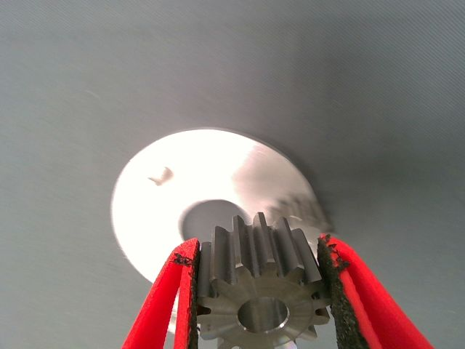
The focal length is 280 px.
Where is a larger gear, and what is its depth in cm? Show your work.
Position in the image: (262, 296)
Edge pixels: (198, 281), (322, 281)
Size in pixels = 322 - 198 = 124 px
Physical size ≈ 3.6 cm
Distance from the camera = focal length · physical size / size in pixels = 280 · 3.6 / 124 = 8.1 cm
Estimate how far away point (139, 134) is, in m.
0.170
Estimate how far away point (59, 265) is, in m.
0.208
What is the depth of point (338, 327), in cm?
7.8
